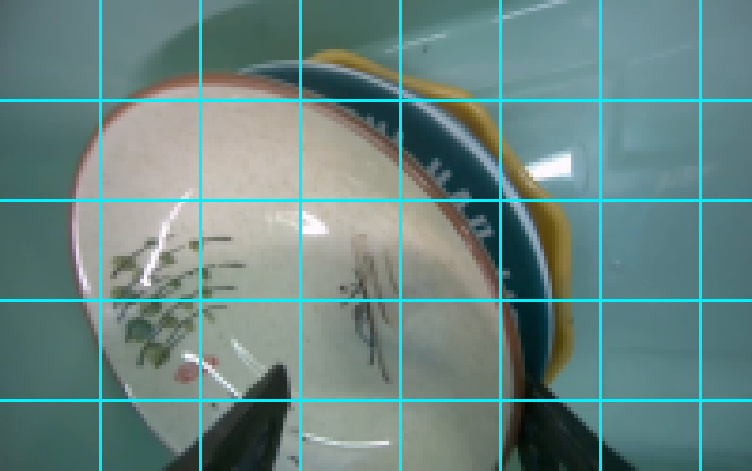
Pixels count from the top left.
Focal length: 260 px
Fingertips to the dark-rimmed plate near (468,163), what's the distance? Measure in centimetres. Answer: 7 cm.
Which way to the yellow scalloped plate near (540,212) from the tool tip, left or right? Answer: Right, I think.
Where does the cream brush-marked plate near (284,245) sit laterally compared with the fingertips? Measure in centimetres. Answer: From here, 4 cm left.
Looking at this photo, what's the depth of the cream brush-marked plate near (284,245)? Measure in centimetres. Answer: The cream brush-marked plate near (284,245) sits about 9 cm away.
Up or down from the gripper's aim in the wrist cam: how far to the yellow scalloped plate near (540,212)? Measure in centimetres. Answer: Should be 5 cm up.
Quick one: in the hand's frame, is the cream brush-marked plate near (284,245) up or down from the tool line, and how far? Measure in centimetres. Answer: A correction of 4 cm up.
